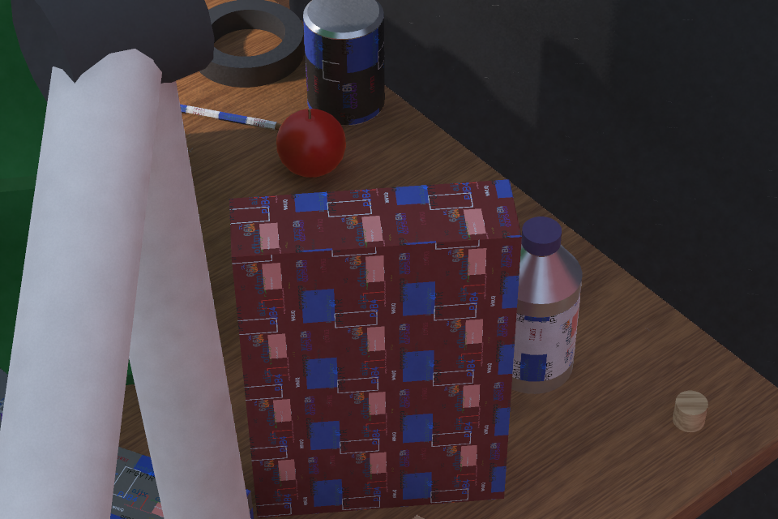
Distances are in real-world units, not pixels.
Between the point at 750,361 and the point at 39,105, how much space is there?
752mm

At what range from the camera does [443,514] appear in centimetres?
129.0

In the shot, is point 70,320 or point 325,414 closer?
point 70,320

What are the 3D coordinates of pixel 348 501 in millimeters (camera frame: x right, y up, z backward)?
(-30, -182, -1284)

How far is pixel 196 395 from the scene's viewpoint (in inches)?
35.93

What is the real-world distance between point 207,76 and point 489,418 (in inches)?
22.81

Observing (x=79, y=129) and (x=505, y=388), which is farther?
(x=505, y=388)

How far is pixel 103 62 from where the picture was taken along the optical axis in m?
0.76

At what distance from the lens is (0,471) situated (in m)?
0.70

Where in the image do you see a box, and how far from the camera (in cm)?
[377,344], 116.4 cm

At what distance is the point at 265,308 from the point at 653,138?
0.61m

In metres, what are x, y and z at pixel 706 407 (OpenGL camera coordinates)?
(0.248, -0.116, -1.336)

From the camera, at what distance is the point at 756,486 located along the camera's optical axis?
5.722 ft

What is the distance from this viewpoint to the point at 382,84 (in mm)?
1604

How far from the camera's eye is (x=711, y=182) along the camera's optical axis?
5.167 feet

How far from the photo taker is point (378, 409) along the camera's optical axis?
1213mm

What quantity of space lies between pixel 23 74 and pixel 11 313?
0.23 meters

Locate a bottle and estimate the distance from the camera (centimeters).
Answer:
(545, 309), 130.6 centimeters

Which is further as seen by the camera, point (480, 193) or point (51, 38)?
point (480, 193)
